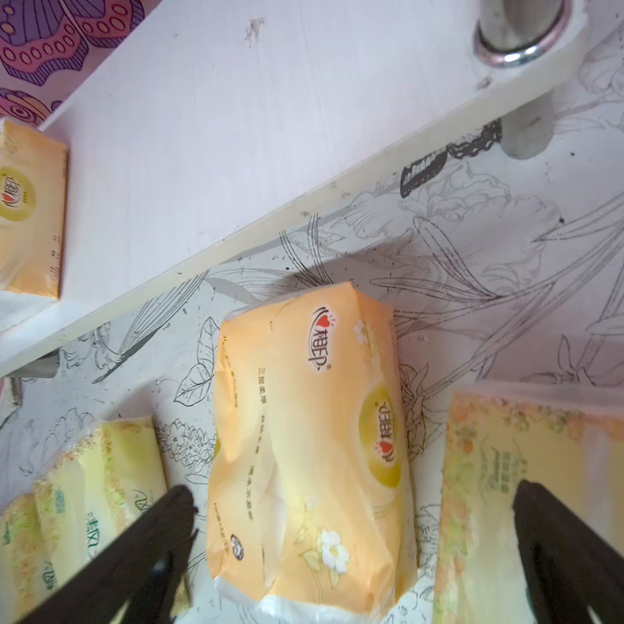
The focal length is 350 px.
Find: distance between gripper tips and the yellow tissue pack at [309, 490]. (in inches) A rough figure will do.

Something like 3 in.

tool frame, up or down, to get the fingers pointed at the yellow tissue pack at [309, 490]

You'd move down.

